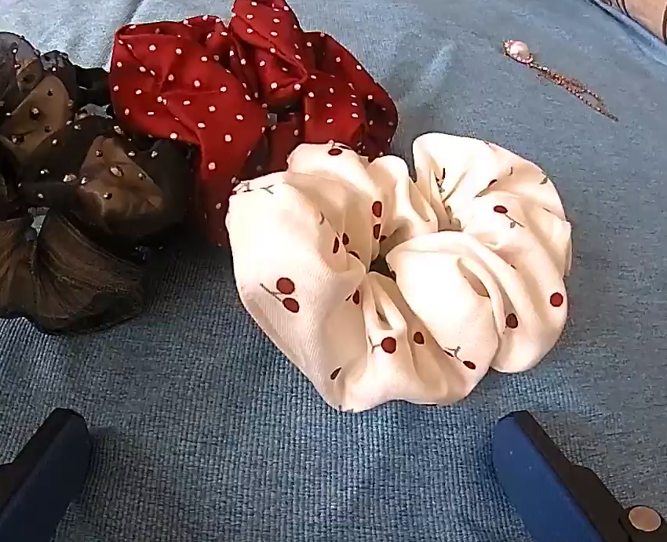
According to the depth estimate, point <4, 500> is 62mm from the camera.
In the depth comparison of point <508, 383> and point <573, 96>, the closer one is point <508, 383>.
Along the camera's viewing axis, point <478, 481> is 104mm out.
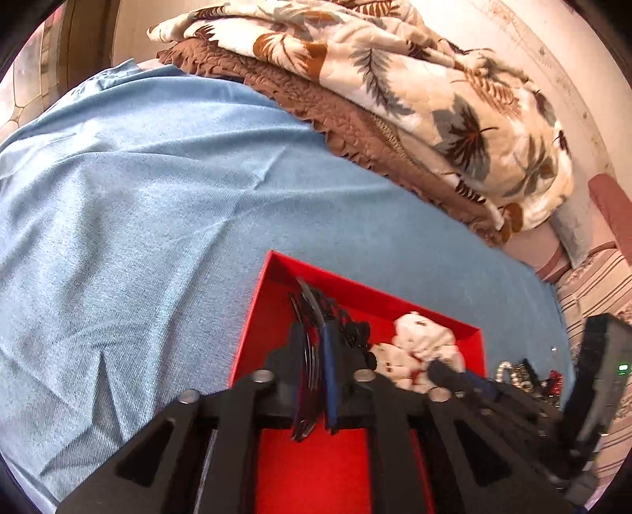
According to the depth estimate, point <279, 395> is 71mm from the camera.
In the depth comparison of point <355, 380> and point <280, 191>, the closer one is point <355, 380>.
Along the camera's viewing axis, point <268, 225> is 217mm out.
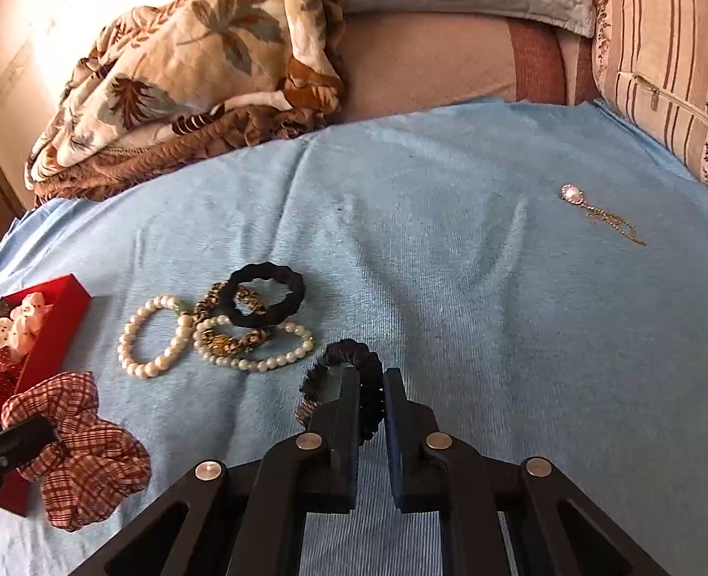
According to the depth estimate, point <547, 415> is 121mm from the camera.
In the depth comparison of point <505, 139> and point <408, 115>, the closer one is point <505, 139>.
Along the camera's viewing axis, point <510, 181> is 238mm out.
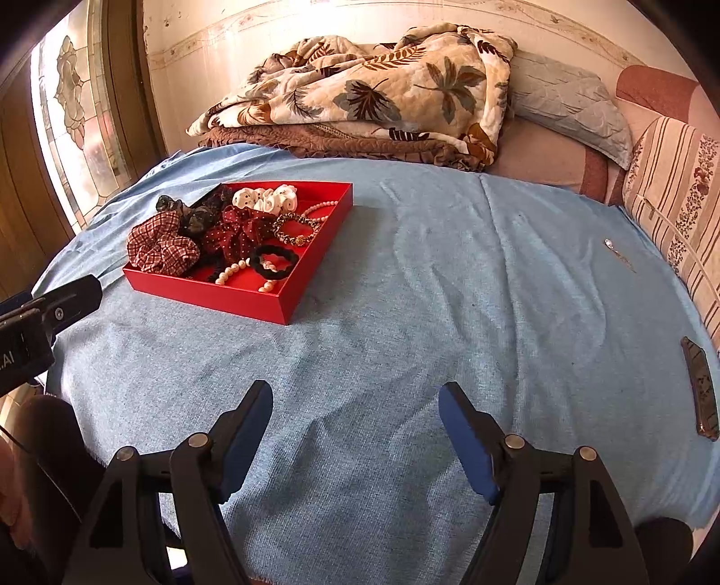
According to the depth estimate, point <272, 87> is 526mm from the camera.
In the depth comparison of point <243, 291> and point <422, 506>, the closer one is point <422, 506>.
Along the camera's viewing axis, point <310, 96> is 479mm out.
